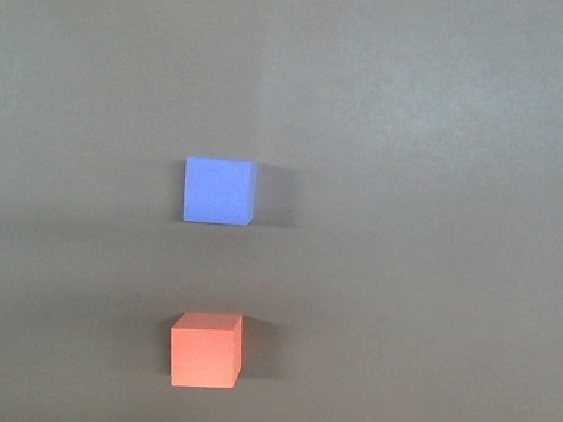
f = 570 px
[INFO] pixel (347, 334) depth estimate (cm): 60
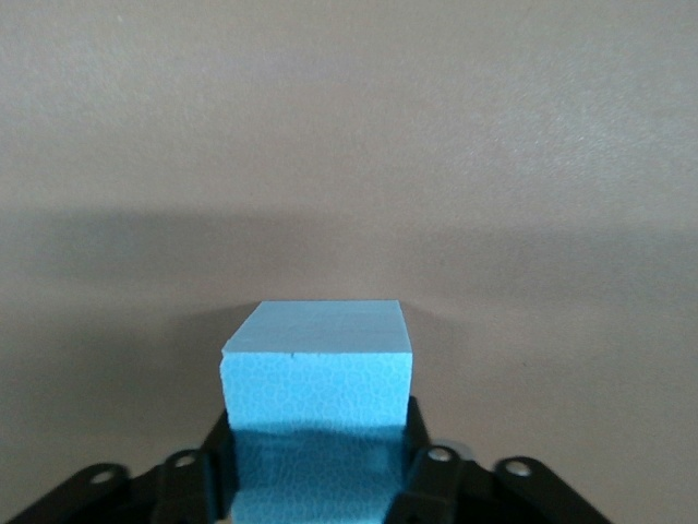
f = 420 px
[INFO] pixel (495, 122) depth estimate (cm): 16
